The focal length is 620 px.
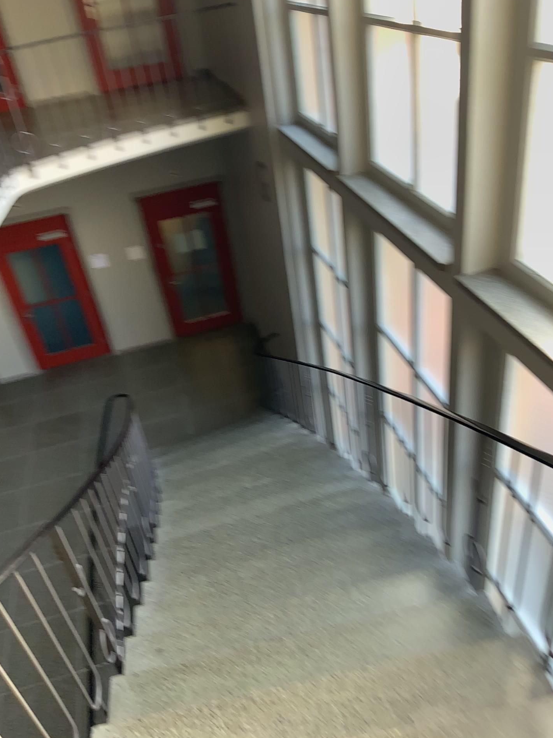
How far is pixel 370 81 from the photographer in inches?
149

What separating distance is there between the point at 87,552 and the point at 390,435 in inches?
87.9

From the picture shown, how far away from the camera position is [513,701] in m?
2.03

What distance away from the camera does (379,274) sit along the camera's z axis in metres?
4.49

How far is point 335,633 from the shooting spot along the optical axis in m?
2.63

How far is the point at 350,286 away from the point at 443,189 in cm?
139

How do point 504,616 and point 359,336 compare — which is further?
point 359,336

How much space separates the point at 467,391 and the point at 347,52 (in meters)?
2.17

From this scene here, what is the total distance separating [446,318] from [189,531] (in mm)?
2252

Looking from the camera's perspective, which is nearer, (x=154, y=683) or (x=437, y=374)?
(x=154, y=683)

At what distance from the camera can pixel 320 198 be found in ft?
16.0

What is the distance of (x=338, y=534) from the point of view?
12.4 ft

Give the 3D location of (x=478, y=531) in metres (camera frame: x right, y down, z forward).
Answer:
(0.92, 0.74, 2.83)

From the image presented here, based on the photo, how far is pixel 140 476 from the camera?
4033mm

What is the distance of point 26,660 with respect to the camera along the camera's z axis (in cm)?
183

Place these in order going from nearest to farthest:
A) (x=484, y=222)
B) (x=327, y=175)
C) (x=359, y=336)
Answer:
1. (x=484, y=222)
2. (x=327, y=175)
3. (x=359, y=336)

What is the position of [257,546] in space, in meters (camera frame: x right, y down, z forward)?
(-0.12, 1.09, 3.83)

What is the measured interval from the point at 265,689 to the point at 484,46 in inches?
99.1

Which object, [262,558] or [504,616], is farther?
[262,558]

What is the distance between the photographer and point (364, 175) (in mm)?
4015

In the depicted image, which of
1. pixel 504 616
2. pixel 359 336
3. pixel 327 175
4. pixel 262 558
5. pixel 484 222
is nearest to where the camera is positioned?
pixel 504 616

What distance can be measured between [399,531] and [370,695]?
153 cm

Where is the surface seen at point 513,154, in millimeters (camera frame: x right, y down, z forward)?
(937, -845, 2450)
